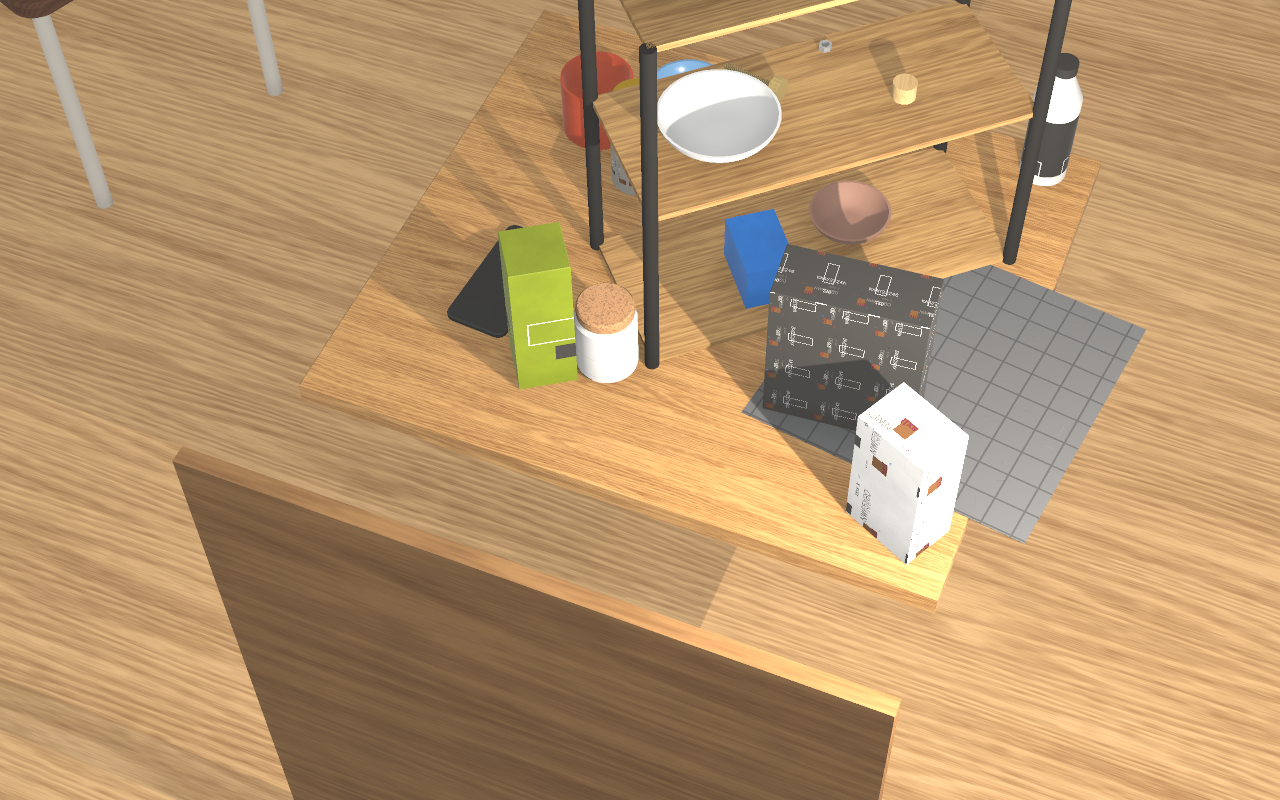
Which is the more distant of the point at (1208, 193) and the block located at (754, 254)? Answer in a sentence. That would be the point at (1208, 193).
I'm trying to tell which is farther from the camera, the bowl located at (850, 212) or the box located at (845, 335). Tell me briefly. The bowl, by depth.
How far from the camera would you say the point at (877, 437) is? (Unit: meters) A rough figure will do. Answer in a sentence. It's 1.9 metres away.
